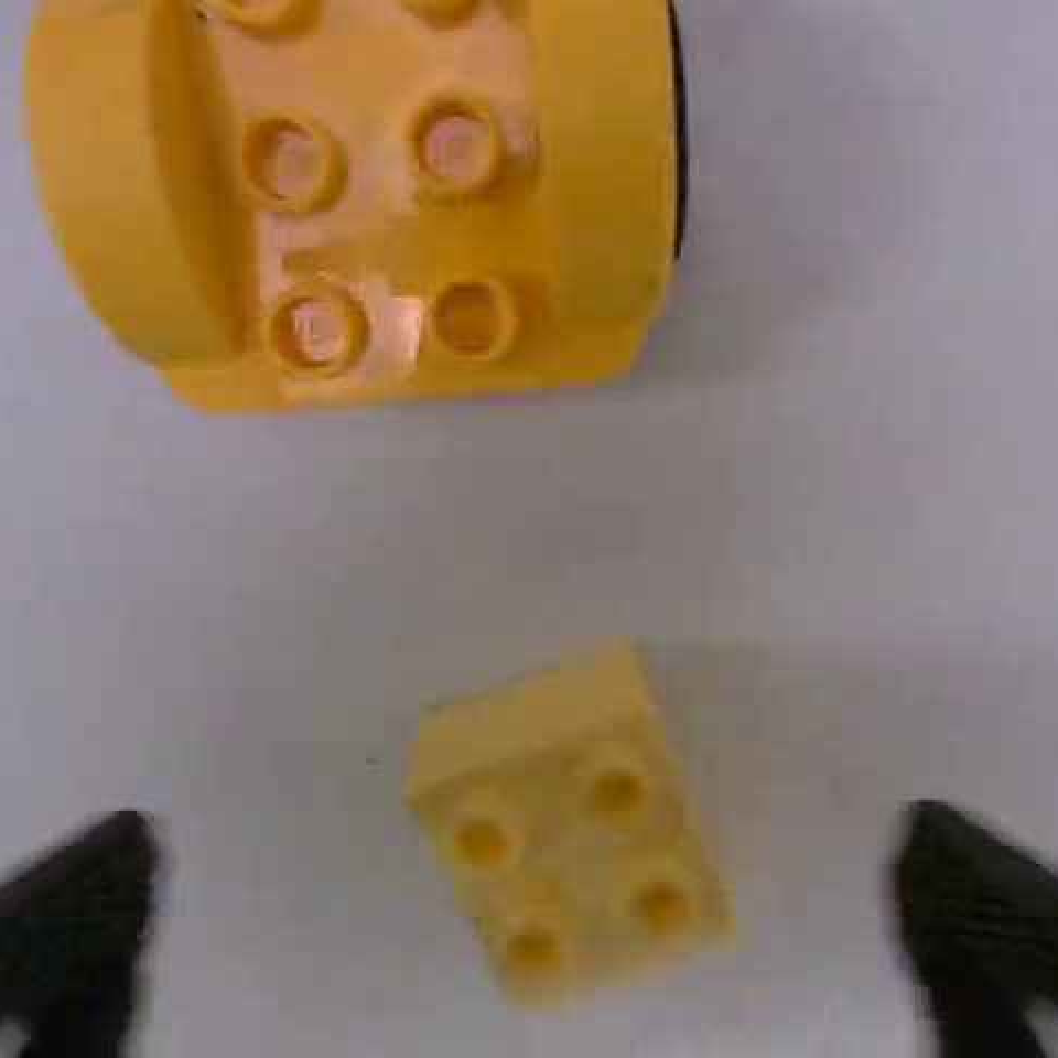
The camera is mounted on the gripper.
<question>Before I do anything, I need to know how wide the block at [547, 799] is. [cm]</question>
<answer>About 2.9 centimeters, judging by the image.</answer>
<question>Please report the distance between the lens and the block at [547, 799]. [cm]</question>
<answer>9.8 centimeters.</answer>
